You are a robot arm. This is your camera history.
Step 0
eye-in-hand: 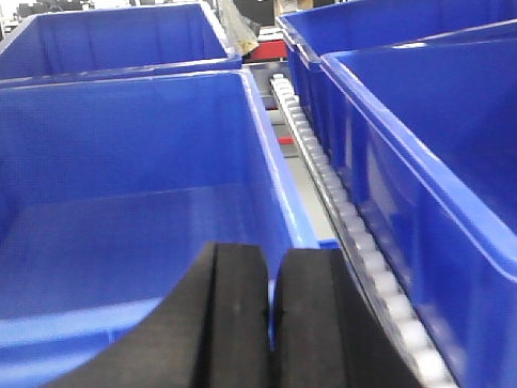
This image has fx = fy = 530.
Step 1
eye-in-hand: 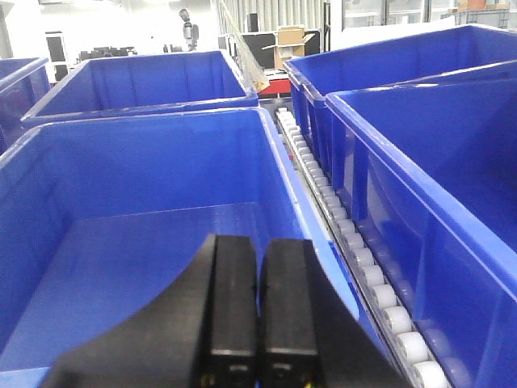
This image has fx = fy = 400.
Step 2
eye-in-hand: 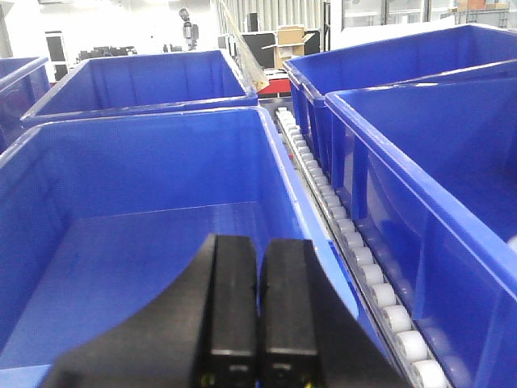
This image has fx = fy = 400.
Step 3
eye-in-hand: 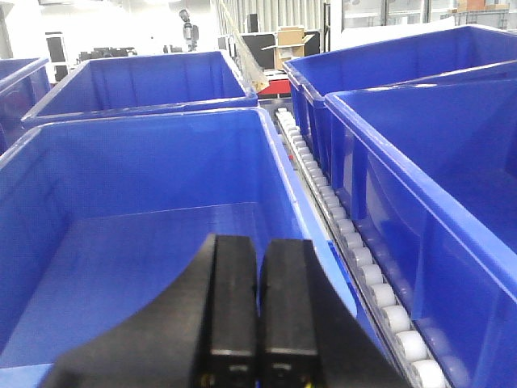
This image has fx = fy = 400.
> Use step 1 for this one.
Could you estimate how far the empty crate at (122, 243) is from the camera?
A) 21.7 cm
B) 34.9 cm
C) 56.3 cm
C
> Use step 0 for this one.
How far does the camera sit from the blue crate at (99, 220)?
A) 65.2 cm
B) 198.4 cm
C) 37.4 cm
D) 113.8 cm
A
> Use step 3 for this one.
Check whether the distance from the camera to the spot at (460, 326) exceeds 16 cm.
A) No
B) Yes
B
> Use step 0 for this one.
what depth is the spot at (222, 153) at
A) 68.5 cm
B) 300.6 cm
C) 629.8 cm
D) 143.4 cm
A
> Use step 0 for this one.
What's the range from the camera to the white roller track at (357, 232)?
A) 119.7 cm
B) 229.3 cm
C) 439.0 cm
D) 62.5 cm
D
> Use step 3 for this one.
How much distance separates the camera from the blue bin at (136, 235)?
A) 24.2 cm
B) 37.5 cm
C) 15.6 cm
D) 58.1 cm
D
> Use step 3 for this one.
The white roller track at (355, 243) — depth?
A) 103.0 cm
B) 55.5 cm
B
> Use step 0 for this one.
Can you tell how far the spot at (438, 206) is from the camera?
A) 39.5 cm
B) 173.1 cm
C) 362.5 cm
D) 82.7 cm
A
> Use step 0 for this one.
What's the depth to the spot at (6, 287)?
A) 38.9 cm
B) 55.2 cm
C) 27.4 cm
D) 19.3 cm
B
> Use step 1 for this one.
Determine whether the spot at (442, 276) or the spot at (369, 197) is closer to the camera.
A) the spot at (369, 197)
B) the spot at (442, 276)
B
